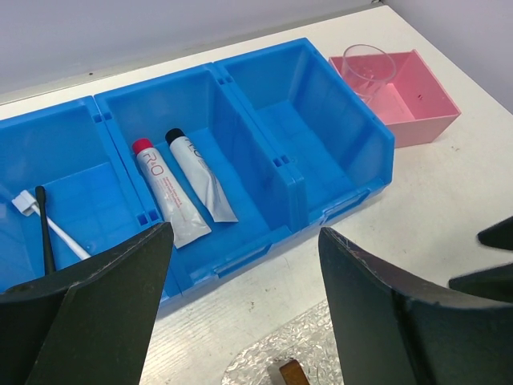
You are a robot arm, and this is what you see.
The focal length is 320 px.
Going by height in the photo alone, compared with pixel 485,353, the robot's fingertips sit higher.
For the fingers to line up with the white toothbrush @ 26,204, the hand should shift 275 millimeters to the left.
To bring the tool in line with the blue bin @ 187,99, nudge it left.
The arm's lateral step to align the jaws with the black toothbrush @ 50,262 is 227 millimeters to the left.
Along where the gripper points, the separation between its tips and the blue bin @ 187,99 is 283 millimeters.
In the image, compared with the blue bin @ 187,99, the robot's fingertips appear lower.
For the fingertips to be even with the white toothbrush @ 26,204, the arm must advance 147 millimeters.
